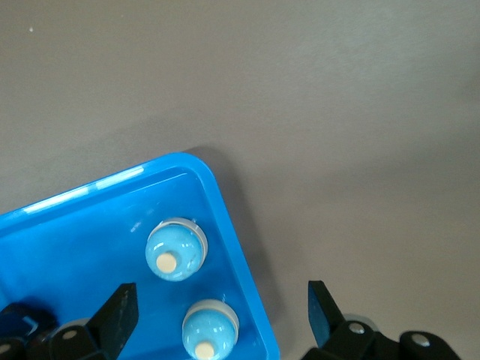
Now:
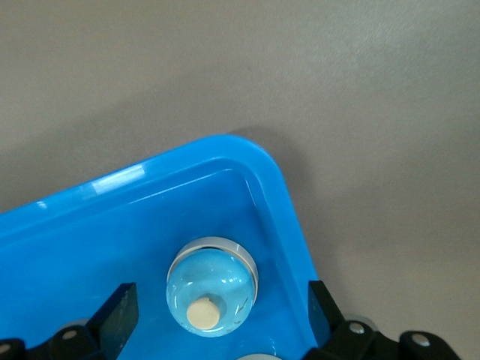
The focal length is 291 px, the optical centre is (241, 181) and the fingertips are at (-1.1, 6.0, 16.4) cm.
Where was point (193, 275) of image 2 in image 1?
[162, 240]
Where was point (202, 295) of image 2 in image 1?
[166, 251]
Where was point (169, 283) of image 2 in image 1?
[148, 245]
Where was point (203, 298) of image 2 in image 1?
[167, 253]
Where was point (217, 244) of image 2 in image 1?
[179, 222]
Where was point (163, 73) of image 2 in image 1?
[145, 112]
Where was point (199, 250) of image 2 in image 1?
[167, 225]
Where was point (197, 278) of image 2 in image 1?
[165, 241]
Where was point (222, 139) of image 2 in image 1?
[180, 154]
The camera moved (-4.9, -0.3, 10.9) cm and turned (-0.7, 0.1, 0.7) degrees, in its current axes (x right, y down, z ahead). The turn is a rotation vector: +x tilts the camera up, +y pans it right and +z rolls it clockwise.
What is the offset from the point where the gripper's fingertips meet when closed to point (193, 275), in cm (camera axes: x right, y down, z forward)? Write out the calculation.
Same point in image 1: (162, 240)
Lens distortion: small
Without the rotation = (162, 240) rotated by (0.7, -0.1, -0.7) degrees = (162, 237)
Disparity in y = 237 − 275 = -38 px
Pixels from centre = 237 − 181 = 56 px
Depth = (focal length × move down − pixels from centre × move ahead) ÷ disparity = (291 × (-0.3) − 56 × 10.9) ÷ (-38) = (-87.3 − 610.4) ÷ (-38) = -697.7 ÷ (-38) = 18.4 cm
Right of the camera = (x − centre x) × depth ÷ focal length = (193 − 241) × 18.4 ÷ 291 = -3.0 cm
Down from the camera = (y − centre y) × depth ÷ focal length = (275 − 181) × 18.4 ÷ 291 = 5.9 cm
Offset = (right, down, depth) − fingertips = (-3.0, 5.9, 18.4) − (-1.1, 6.0, 16.4) = (-1.9, -0.1, 2.0) cm
Between the fingers? no
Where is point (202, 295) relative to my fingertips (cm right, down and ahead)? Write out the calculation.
Same point in image 1: (166, 251)
Lens distortion: small
Without the rotation = (166, 251) rotated by (0.7, -0.1, -0.7) degrees = (167, 248)
Disparity in y = 248 − 295 = -47 px
Pixels from centre = 248 − 181 = 67 px
Depth = (focal length × move down − pixels from centre × move ahead) ÷ disparity = (291 × (-0.3) − 67 × 10.9) ÷ (-47) = (-87.3 − 730.3) ÷ (-47) = -817.6 ÷ (-47) = 17.4 cm
Right of the camera = (x − centre x) × depth ÷ focal length = (202 − 241) × 17.4 ÷ 291 = -2.3 cm
Down from the camera = (y − centre y) × depth ÷ focal length = (295 − 181) × 17.4 ÷ 291 = 6.8 cm
Offset = (right, down, depth) − fingertips = (-2.3, 6.8, 17.4) − (-1.1, 6.0, 16.4) = (-1.2, 0.8, 1.0) cm
Between the fingers? maybe
